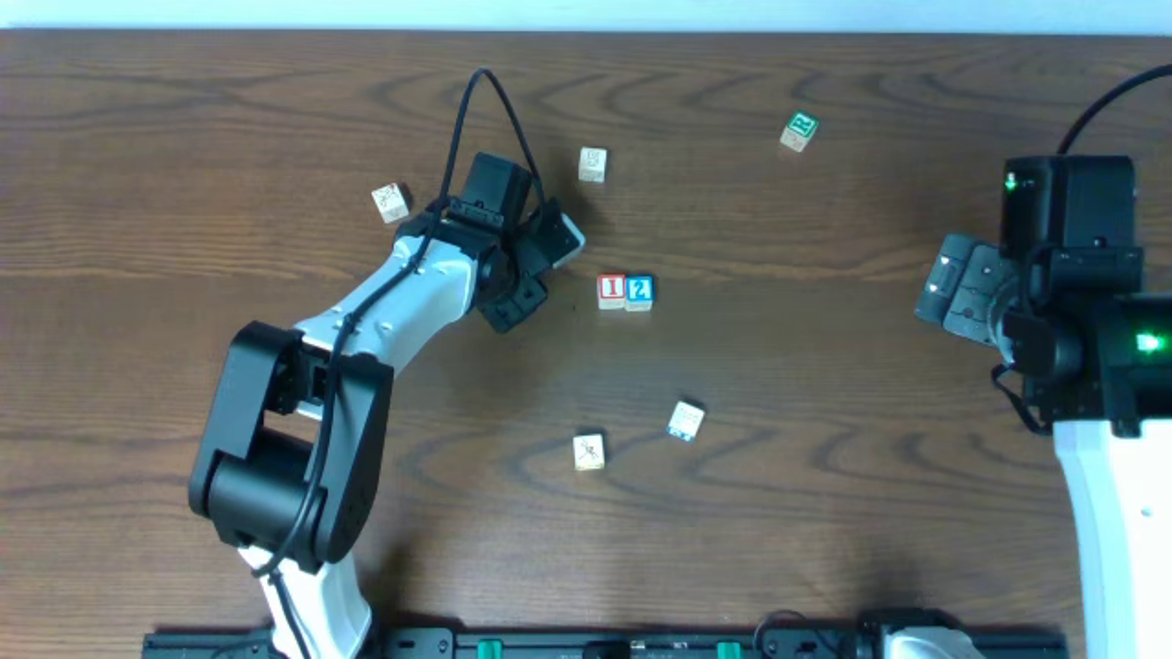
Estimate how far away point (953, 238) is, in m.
0.598
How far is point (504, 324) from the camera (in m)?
0.841
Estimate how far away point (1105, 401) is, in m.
0.389
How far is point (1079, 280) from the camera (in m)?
0.446
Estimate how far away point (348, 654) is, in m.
0.663
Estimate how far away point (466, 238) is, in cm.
66.0
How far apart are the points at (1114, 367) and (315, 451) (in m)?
0.413
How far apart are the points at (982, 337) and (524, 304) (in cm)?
42.6
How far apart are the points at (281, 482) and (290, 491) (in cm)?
0.8
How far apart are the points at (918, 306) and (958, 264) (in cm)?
4.2
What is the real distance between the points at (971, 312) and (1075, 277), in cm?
13.7
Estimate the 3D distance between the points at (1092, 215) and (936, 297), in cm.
17.7
